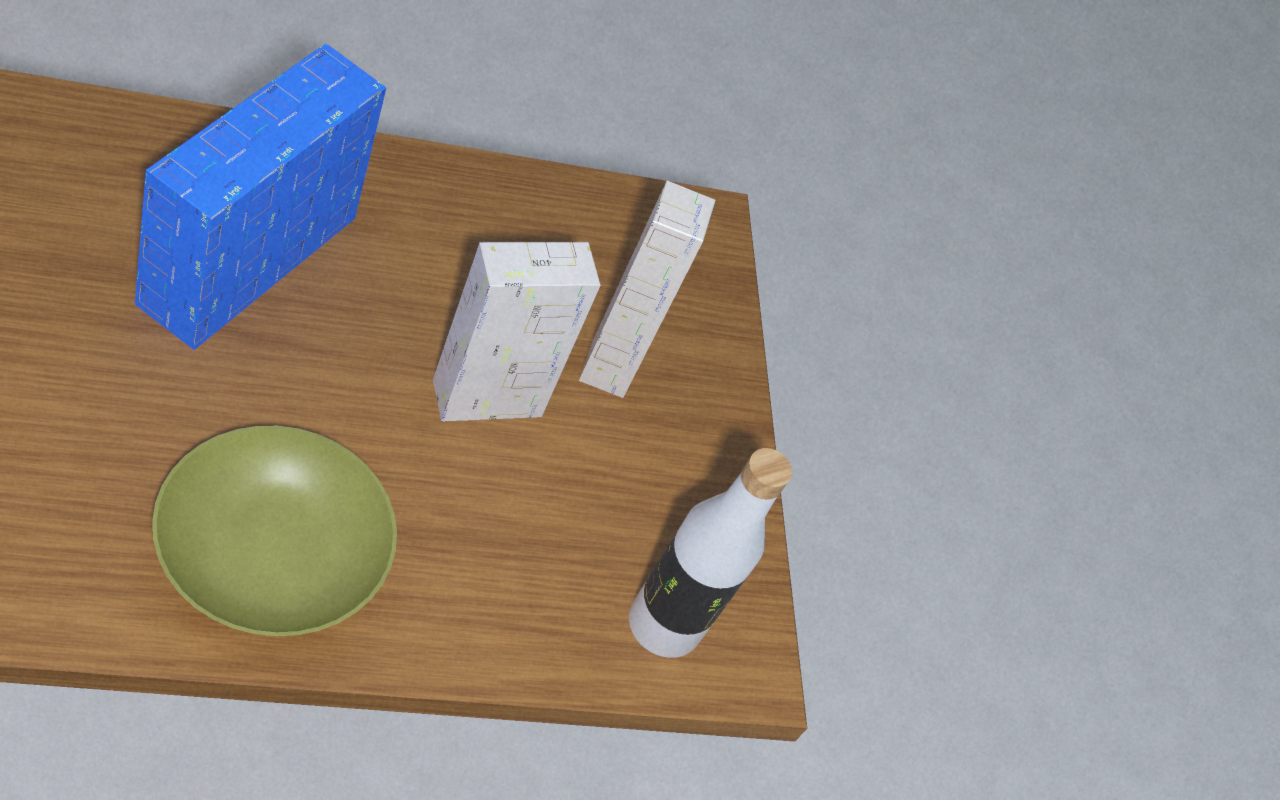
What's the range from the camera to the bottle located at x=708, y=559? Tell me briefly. 1.15 m from the camera.
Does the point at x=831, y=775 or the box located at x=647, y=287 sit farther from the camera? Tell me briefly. It would be the point at x=831, y=775.
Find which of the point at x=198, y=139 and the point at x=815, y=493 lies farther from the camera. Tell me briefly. That's the point at x=815, y=493.
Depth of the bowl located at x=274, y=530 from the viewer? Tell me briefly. 1.22 m.
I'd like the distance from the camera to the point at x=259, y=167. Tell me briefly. It's about 1.20 m away.
